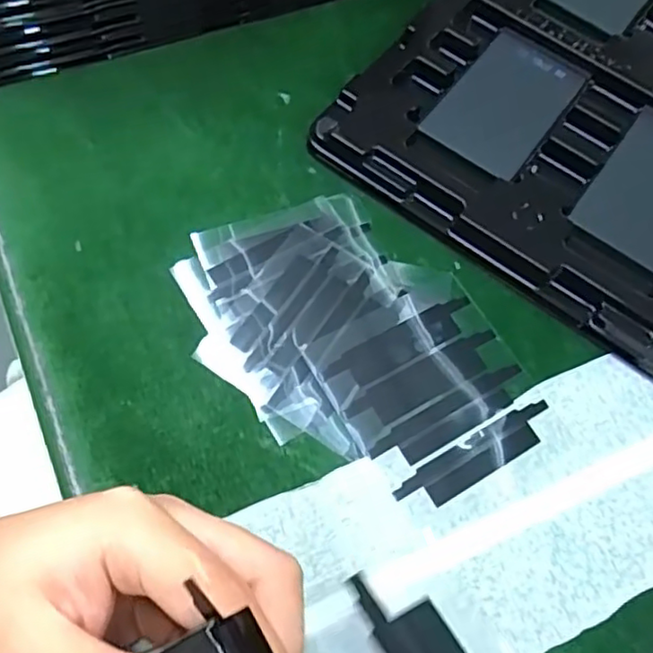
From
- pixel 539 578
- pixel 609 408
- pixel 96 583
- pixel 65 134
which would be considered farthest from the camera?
pixel 65 134

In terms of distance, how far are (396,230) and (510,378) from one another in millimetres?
87

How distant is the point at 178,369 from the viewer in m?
0.272

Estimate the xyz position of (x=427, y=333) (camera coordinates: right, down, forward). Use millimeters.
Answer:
(45, 3, 289)

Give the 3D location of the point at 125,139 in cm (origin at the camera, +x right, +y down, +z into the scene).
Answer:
(-9.9, -9.2, 32.0)

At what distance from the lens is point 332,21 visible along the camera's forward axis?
36.9 cm

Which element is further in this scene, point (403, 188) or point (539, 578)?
point (403, 188)

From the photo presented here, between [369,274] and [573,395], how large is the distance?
0.104 metres

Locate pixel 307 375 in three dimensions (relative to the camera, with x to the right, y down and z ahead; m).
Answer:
(-0.008, 0.021, 0.276)

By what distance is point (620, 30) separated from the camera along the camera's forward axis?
0.359 metres

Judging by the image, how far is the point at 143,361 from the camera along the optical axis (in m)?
0.271

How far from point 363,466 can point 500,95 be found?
8.05 inches

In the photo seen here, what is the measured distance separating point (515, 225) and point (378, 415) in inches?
4.25

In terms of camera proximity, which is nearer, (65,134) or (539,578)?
(539,578)

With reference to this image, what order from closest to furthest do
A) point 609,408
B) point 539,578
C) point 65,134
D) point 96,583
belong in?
point 96,583 → point 539,578 → point 609,408 → point 65,134

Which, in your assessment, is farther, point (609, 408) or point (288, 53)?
point (288, 53)

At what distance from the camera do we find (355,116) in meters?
0.317

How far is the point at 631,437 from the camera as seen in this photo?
0.279 metres

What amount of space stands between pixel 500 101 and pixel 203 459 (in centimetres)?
23.1

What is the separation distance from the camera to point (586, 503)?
26.4 cm

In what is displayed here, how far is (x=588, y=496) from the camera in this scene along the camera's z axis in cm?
26.6

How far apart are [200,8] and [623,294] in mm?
251

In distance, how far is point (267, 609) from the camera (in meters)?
0.177
